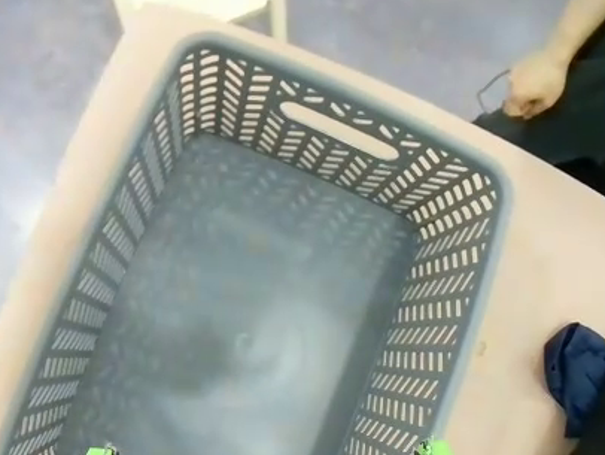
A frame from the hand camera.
Q1. Estimate how far from the lens the tan table at (544, 296) is.
A1. 17.9 inches

Q2. At what distance from the camera does the spot at pixel (575, 32) appear?
A2. 24.2 inches

Q3. I need to know which is nearer the camera, the spot at pixel (517, 415) or the spot at pixel (198, 35).
A3. the spot at pixel (198, 35)

Q4. So how far away from us is the spot at pixel (441, 246) in this picture?
A4. 15.2 inches

Q5. Camera-to-spot at pixel (470, 209) range?
A5. 14.2 inches

Q6. As seen in the photo, which lies farther from the camera: the spot at pixel (309, 258) or the spot at pixel (455, 102)?
A6. the spot at pixel (455, 102)

